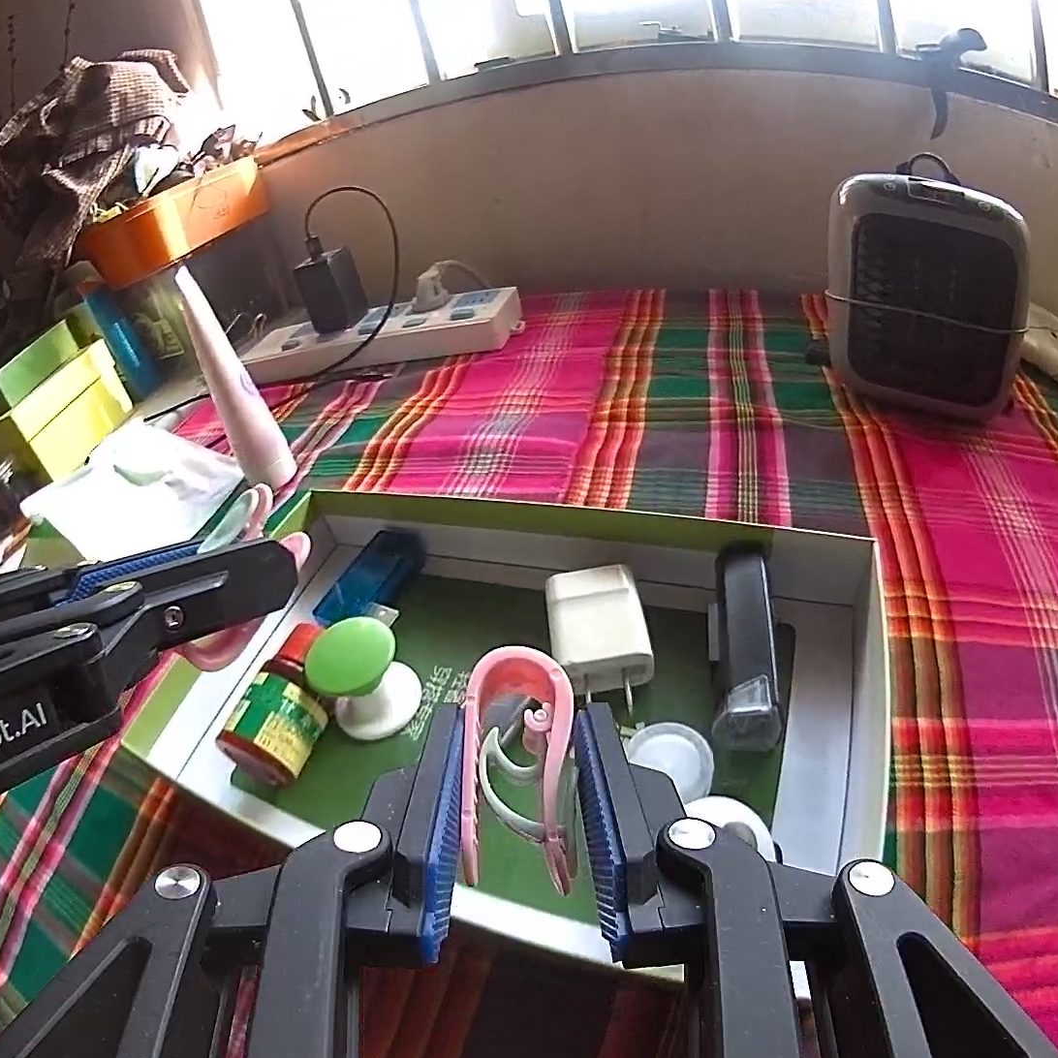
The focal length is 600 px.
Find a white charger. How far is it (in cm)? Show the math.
Pixel: (597, 623)
Edges: (586, 569), (608, 689)
Span in the image = √((608 − 586)² + (689 − 569)²) = 122 px
Physical span ≈ 4.3 cm
Depth = focal length × physical span / span in the image = 600 × 4.3 / 122 = 21.1 cm
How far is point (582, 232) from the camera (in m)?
0.486
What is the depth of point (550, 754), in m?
0.110
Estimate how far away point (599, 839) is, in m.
0.084
